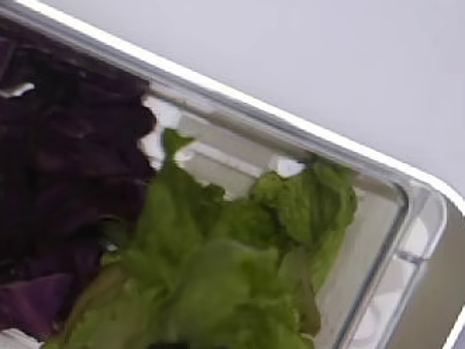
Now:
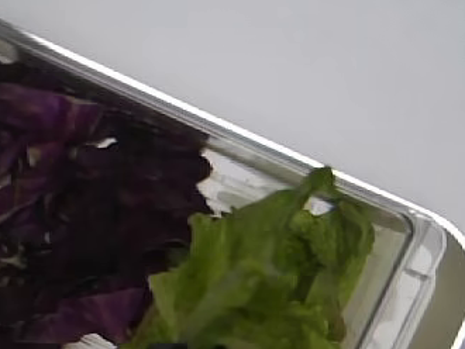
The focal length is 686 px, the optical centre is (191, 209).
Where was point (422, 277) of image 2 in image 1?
[416, 260]
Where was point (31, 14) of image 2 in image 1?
out of view
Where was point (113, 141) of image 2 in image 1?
[30, 87]
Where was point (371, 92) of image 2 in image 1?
[353, 21]
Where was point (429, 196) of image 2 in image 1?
[422, 151]
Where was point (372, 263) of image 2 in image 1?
[353, 236]
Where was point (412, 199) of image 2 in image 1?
[404, 158]
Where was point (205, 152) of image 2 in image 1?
[147, 100]
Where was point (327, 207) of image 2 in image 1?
[298, 168]
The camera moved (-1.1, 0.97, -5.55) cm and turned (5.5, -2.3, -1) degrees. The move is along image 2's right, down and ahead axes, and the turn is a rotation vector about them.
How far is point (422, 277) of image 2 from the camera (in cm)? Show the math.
Match in image 1: (416, 260)
Lens distortion: small
Without the rotation = (416, 260) rotated by (-5.5, 2.3, 1) degrees = (448, 332)
Shift in y = 332 − 277 = 55 px
Pixels from centre = 332 − 209 = 123 px
Depth = (focal length × move down − pixels from centre × move ahead) ÷ shift = (686 × 0.97 − 123 × (-5.55)) ÷ 55 = (665.42 − (-682.65)) ÷ 55 = 1348.07 ÷ 55 = 24.5 cm
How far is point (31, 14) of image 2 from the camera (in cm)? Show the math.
Match in image 1: out of view, so can't triangulate
Depth ≈ 30.5 cm
